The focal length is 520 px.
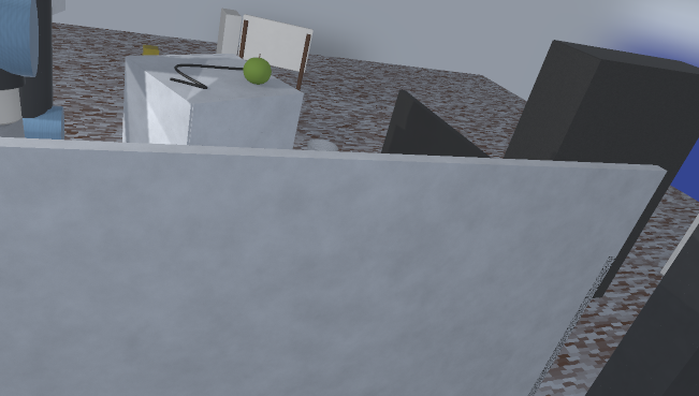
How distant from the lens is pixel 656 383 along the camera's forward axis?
160.1 centimetres

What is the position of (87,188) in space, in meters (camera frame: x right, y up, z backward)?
(-0.268, 0.010, -0.514)

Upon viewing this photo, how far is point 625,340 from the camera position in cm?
168.9

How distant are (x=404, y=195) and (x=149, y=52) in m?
1.96

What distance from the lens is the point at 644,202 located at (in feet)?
2.96

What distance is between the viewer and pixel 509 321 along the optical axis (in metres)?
0.94

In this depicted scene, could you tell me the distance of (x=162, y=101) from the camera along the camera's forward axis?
98.4 cm

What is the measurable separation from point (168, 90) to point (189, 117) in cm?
8.3

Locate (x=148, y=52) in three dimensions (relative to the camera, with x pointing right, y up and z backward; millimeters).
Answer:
(-904, 657, -2260)

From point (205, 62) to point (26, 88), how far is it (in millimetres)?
363

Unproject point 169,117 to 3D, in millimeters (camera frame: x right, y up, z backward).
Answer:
(-350, 156, -980)

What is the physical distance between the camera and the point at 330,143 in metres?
1.46

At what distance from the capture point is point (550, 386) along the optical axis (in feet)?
7.12

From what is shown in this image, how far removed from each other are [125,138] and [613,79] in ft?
5.81

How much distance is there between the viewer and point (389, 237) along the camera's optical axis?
71.6cm

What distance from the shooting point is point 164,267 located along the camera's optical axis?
602 mm
